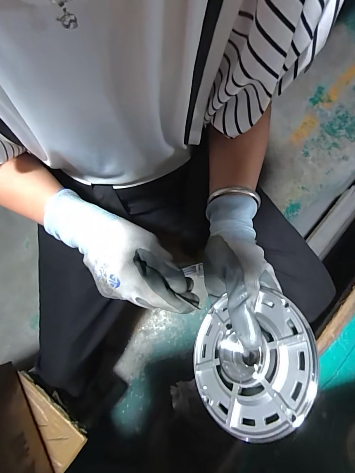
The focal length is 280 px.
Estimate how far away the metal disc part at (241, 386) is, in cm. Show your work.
Edge pixels: (261, 288), (261, 442)
Physical size ≈ 12.5 cm
Size in the image = 442 - 288 = 154 px
Distance = focal length · physical size / size in the image = 280 · 12.5 / 154 = 22.7 cm
